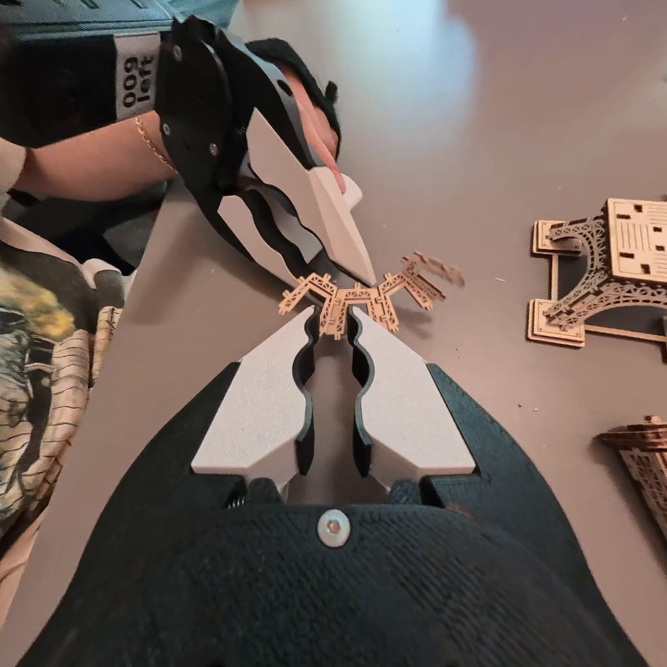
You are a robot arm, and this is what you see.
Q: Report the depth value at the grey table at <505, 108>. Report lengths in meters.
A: 0.234 m.
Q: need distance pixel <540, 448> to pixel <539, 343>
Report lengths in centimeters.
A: 5.5 cm.
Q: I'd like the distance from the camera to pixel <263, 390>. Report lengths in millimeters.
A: 83 mm.
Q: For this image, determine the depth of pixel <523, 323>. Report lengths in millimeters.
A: 157 mm.
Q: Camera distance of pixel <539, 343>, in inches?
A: 5.9 in.
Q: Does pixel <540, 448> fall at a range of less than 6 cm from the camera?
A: No.
